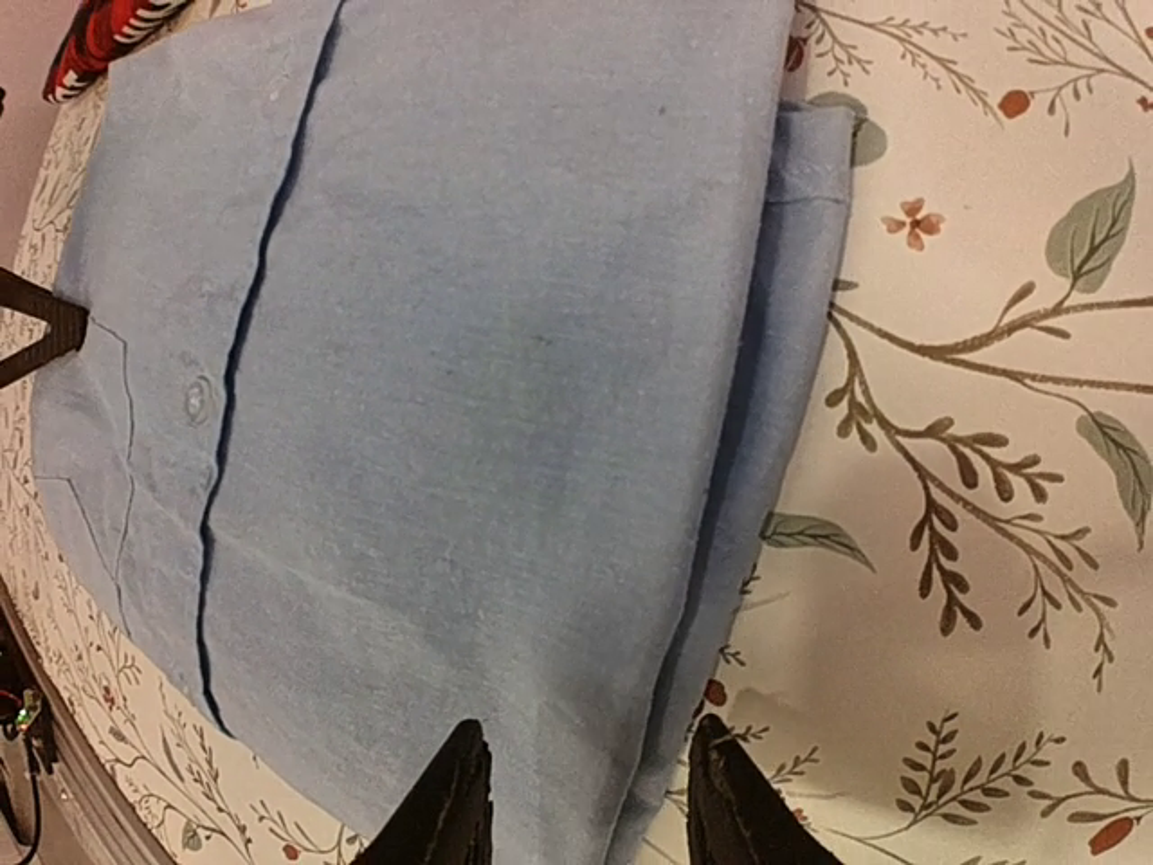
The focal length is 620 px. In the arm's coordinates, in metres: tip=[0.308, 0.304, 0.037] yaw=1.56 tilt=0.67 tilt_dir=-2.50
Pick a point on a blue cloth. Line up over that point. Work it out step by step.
Blue cloth: at (415, 433)
Spot straight below the gripper: (636, 700)
Error right in the picture ≈ -0.055 m
Error up in the picture ≈ 0.055 m
Picture right, in the arm's axes = (cos(yaw), sin(yaw)) = (cos(1.56), sin(1.56)) = (0.011, 1.000)
Picture up, in the arm's axes = (-sin(yaw), cos(yaw)) = (-1.000, 0.011)
Move = error right × picture right + error up × picture up = -0.055 × (0.011, 1.000) + 0.055 × (-1.000, 0.011) = (-0.056, -0.054) m
New position = tip + move = (0.308, 0.304) + (-0.056, -0.054) = (0.252, 0.250) m
Length of the move = √((-0.056)² + (-0.054)²) = 0.078 m
Lined up already (within 0.02 m)? 0.078 ≥ 0.02, so no
